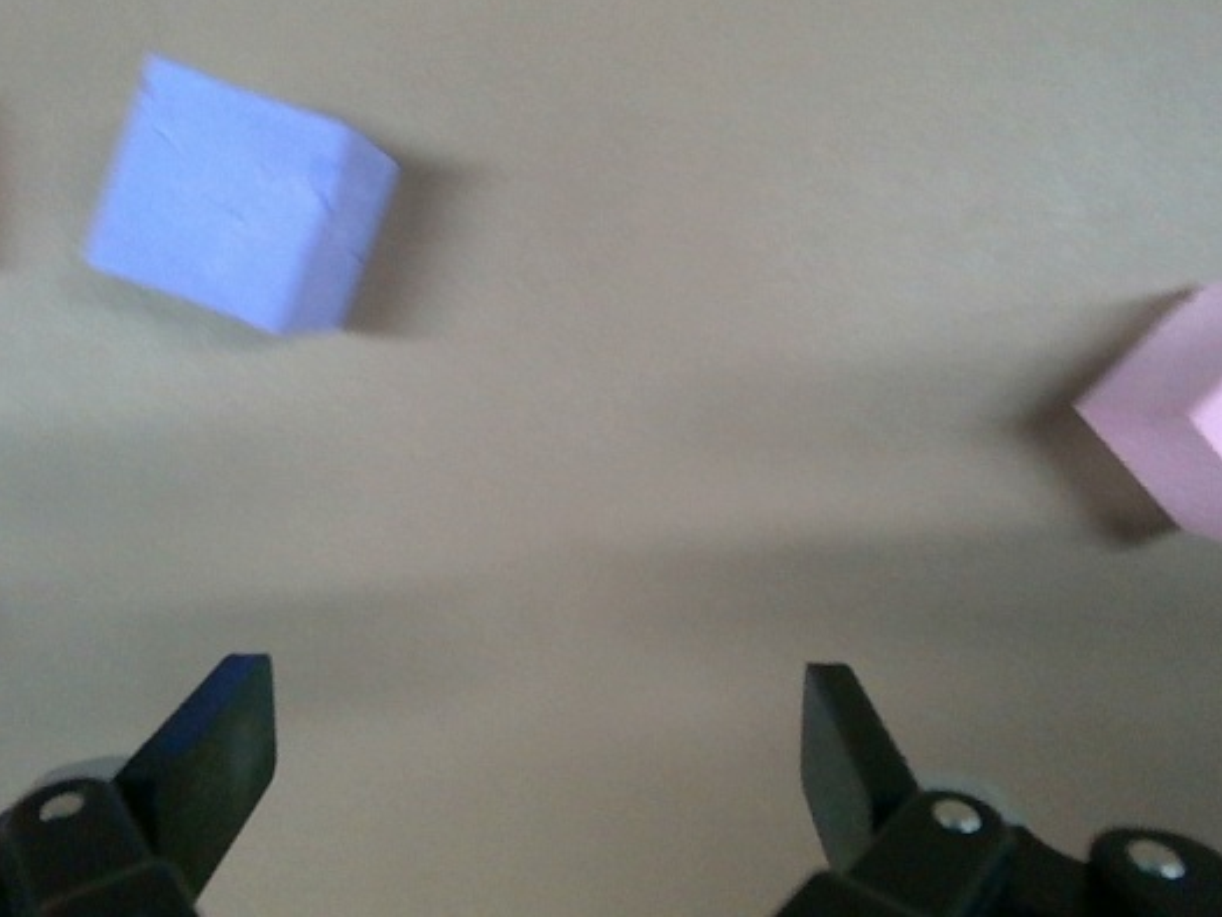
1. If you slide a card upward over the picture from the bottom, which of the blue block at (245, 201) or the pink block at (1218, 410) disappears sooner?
The pink block.
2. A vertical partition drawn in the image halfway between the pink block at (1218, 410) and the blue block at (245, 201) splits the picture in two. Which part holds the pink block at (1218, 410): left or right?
Right.
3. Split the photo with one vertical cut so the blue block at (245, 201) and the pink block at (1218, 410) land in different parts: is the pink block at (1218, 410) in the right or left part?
Right.
